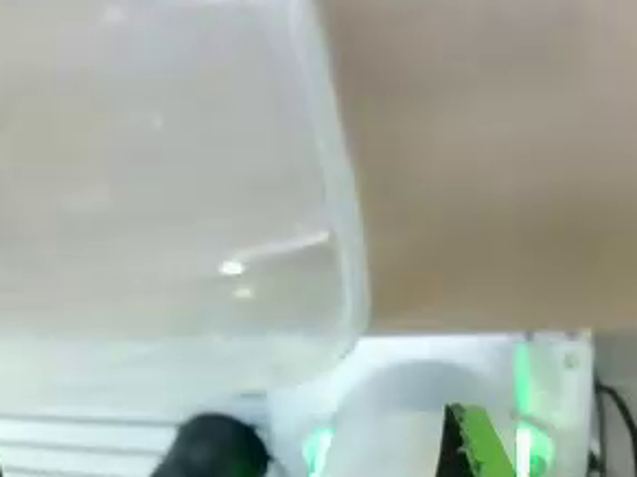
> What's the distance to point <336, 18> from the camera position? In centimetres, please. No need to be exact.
37 centimetres.
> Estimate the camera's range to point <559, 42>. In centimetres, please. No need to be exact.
35 centimetres.
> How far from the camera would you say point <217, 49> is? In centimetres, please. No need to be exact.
38 centimetres.
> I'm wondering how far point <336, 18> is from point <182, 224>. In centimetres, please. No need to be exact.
13 centimetres.
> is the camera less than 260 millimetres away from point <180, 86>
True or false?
False.
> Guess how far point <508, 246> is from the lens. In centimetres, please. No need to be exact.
39 centimetres.
